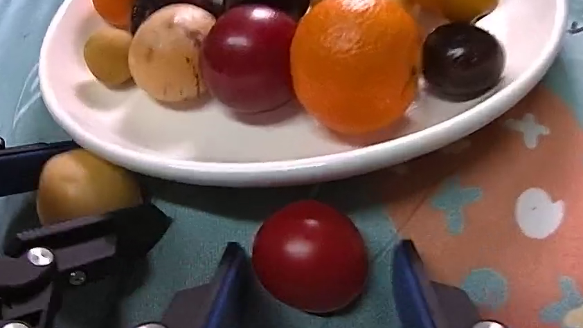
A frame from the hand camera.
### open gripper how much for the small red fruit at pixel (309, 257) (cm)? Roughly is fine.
~3 cm

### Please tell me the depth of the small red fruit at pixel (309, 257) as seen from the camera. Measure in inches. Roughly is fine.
~4 in

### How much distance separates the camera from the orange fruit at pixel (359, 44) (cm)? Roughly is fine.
~12 cm

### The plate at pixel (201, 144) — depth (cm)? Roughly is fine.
~16 cm

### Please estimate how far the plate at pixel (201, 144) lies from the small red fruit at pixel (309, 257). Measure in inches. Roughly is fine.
~3 in

